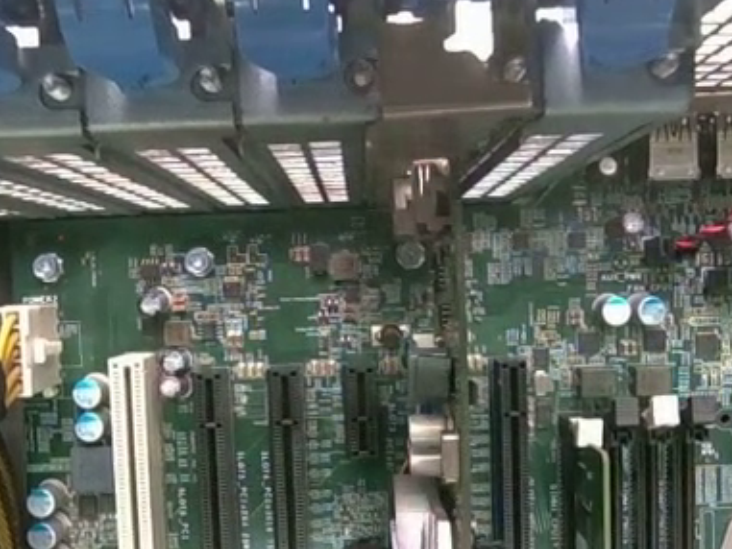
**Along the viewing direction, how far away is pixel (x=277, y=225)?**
Roughly 21.2cm from the viewpoint.

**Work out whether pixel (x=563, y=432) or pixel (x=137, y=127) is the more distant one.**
Pixel (x=563, y=432), by depth.

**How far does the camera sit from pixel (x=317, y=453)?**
Its depth is about 21.0cm.

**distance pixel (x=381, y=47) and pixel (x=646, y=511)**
roughly 16.2cm

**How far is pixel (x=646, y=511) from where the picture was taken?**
About 20.8cm from the camera.

